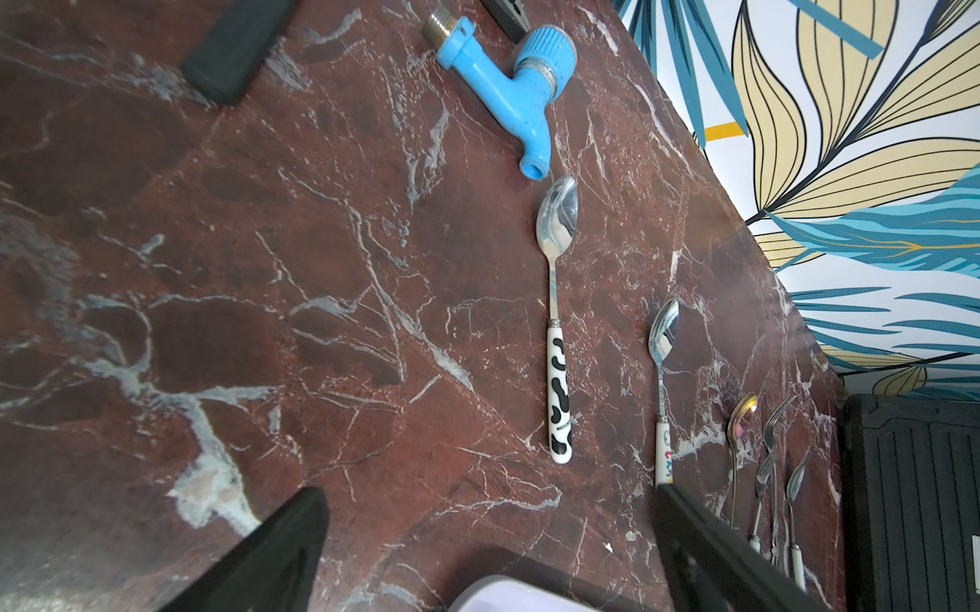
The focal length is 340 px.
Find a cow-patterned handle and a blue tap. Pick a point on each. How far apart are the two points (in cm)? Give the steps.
Cow-patterned handle: at (559, 415), depth ≈ 22.2 cm
Blue tap: at (515, 98), depth ≈ 21.8 cm
Offset in the image plane ≈ 19.2 cm
Depth offset = 22.2 - 21.8 = 0.4 cm
Straight-line distance = sqrt(offset in the image plane^2 + depth offset^2) = sqrt(19.2^2 + 0.4^2) = 19.2 cm
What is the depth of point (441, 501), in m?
0.186
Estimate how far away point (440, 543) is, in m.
0.183
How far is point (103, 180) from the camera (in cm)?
12.7
